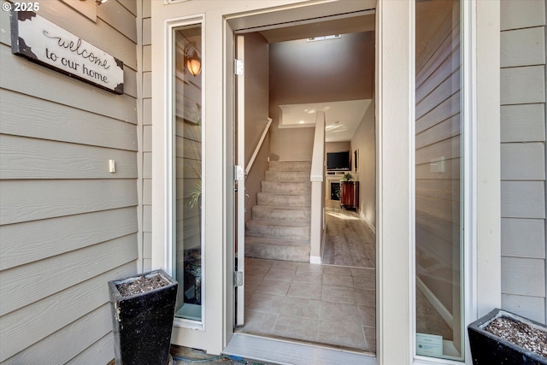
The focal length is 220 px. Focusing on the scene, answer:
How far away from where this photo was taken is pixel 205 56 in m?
1.34

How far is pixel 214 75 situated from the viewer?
133 centimetres

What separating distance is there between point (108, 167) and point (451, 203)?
186 centimetres

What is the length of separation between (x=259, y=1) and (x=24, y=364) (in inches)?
78.8

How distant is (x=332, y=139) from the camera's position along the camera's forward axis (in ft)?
32.7

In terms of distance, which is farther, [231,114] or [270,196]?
[270,196]

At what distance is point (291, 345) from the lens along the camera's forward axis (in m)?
1.37

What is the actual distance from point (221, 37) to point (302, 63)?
339 cm

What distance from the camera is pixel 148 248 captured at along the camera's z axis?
56.7 inches

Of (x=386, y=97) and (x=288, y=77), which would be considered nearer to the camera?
(x=386, y=97)

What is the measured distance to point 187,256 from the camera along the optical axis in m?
1.47

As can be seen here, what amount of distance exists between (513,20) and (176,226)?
2050mm

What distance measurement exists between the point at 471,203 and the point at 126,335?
1.73 meters

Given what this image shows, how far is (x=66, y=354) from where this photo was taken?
3.46 ft

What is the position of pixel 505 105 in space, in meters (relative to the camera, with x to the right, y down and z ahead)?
(1.08, -0.36, 1.04)

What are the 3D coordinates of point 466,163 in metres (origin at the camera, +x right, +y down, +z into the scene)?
(0.93, -0.09, 1.09)

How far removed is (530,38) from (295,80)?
4.05 metres

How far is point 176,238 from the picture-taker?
144 centimetres

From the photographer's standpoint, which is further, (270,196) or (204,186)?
(270,196)

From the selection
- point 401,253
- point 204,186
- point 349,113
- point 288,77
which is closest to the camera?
point 401,253

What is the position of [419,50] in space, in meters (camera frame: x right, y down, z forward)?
(0.75, -0.68, 1.16)

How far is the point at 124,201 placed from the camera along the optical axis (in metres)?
1.34

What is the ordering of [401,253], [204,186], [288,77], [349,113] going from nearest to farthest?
[401,253], [204,186], [288,77], [349,113]
